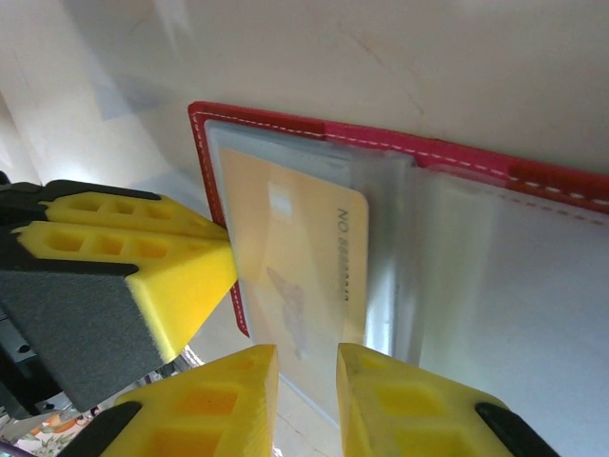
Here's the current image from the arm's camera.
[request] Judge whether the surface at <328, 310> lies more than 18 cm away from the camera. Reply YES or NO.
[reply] NO.
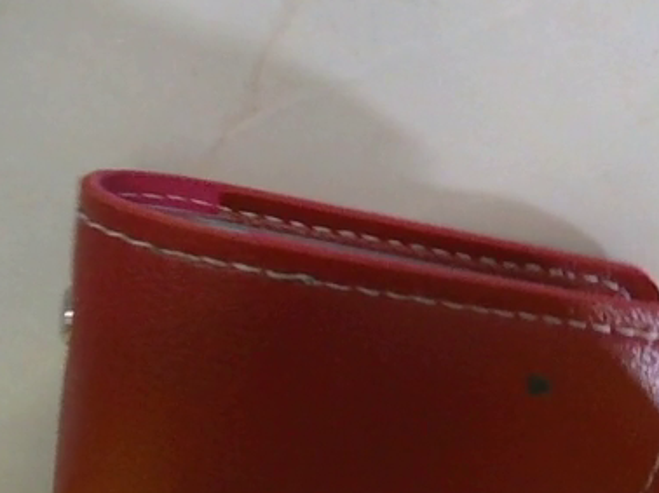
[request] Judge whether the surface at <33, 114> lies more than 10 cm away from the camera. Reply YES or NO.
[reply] NO.
